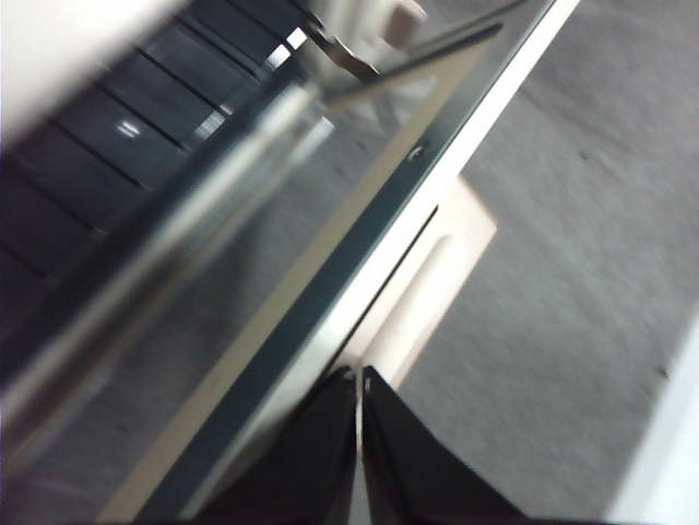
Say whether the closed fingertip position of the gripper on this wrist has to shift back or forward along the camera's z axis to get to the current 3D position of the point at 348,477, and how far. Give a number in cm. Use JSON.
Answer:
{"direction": "back", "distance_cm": 2.2}

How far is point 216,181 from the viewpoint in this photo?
10.82 inches

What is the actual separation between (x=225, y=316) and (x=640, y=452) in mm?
265

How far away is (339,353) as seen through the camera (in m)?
0.108

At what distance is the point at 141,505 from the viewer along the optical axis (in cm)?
11.4

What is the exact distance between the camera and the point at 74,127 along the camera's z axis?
0.261 m

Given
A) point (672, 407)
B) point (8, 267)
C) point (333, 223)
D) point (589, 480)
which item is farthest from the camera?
point (672, 407)

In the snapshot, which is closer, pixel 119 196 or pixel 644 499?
pixel 119 196

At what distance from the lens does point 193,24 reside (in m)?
0.277

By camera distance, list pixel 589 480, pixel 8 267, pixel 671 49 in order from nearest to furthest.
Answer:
pixel 8 267 → pixel 589 480 → pixel 671 49

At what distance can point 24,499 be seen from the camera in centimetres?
24.0

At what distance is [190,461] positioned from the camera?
105mm

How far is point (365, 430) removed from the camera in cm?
9.9

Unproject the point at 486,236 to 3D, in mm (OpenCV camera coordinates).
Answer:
(44, -9, 171)

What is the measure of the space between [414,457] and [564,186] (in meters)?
0.311

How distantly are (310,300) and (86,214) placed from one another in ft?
0.642

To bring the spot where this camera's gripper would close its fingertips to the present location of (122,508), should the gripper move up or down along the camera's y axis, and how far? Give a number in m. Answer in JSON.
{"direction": "down", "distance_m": 0.034}

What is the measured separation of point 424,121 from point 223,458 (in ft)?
0.302

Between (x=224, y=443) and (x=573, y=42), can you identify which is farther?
(x=573, y=42)

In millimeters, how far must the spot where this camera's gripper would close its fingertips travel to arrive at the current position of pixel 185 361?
175

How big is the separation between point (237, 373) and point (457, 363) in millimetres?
208

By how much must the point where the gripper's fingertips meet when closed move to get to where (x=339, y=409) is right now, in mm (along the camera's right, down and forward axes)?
(-5, -1, -27)

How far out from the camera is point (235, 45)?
0.279 meters

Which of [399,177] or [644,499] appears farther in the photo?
[644,499]

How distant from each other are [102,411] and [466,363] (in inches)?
8.00

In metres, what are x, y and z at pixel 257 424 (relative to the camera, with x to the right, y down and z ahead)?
(-0.020, 0.032, 0.099)

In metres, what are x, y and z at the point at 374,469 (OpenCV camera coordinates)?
(0.003, 0.038, 0.091)
